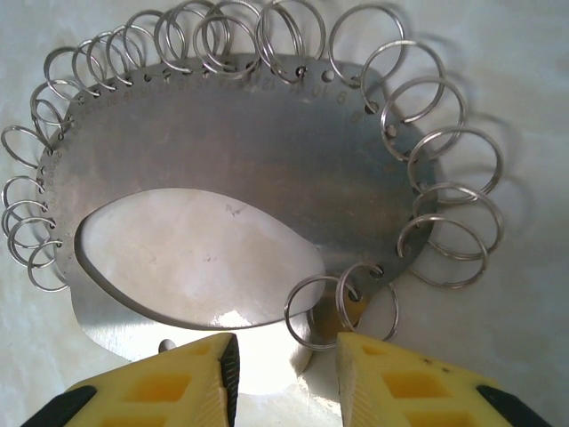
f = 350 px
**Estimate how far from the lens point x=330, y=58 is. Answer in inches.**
4.5 inches

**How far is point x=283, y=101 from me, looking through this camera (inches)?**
4.7 inches

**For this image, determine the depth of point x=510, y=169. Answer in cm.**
9.3 centimetres

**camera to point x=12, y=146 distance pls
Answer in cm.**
18.1 centimetres

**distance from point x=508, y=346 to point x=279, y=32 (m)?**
0.120 metres

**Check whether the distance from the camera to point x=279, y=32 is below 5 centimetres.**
nope

